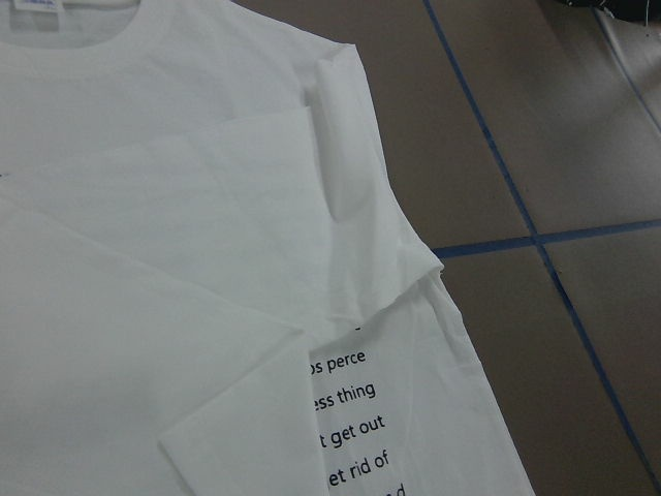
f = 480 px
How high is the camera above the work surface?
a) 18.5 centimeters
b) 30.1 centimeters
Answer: b
